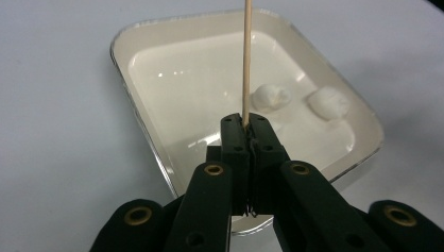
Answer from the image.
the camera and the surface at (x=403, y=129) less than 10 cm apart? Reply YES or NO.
NO
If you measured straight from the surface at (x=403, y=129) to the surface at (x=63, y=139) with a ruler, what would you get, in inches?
approx. 9.8 in
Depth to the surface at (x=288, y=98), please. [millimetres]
approx. 173 mm
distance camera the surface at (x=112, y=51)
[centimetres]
approx. 14.1 cm
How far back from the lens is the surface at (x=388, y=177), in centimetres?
approx. 16.2 cm
